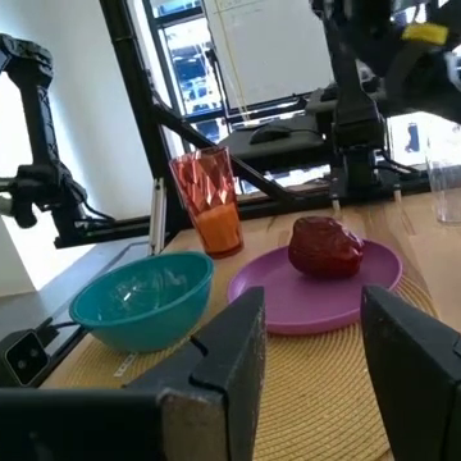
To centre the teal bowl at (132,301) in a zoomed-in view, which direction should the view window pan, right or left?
Left

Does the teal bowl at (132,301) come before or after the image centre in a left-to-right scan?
Before

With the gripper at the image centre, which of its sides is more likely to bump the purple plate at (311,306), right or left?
Right

